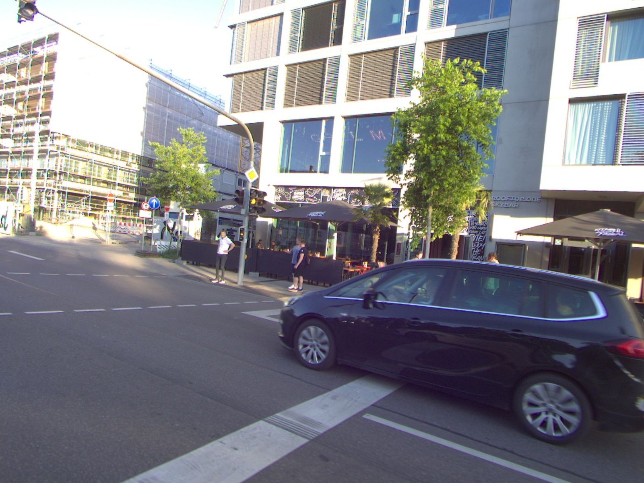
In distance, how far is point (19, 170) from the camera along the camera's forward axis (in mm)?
46968

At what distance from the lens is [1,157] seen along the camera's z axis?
52945 mm

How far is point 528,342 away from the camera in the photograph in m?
3.87

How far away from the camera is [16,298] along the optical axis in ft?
24.8

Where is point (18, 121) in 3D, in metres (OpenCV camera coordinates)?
(-36.86, -13.97, 49.48)

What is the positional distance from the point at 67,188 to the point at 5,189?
12.0m

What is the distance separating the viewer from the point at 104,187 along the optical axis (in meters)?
50.4

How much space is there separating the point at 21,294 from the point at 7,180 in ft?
178

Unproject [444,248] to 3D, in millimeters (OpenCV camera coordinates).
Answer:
(7504, 413, 24146)

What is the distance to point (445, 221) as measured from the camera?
11000 millimetres

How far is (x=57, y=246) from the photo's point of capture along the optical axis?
75.6 ft

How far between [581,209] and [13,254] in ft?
74.5

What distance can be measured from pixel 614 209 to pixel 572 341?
14.9 m

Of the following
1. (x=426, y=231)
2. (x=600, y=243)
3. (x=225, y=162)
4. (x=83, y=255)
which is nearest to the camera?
(x=426, y=231)

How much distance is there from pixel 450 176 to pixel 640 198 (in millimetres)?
9503

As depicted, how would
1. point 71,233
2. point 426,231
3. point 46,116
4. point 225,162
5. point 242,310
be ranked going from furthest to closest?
point 225,162 > point 46,116 > point 71,233 > point 426,231 > point 242,310

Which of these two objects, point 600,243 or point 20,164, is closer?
point 600,243

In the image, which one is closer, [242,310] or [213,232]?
[242,310]

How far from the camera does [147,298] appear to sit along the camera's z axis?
941 centimetres

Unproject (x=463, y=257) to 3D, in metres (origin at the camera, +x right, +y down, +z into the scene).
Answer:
(6.48, 0.71, 17.98)

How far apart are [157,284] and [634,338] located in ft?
38.3

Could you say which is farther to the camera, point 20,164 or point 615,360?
point 20,164

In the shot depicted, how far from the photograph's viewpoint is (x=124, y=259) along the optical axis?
1958 centimetres
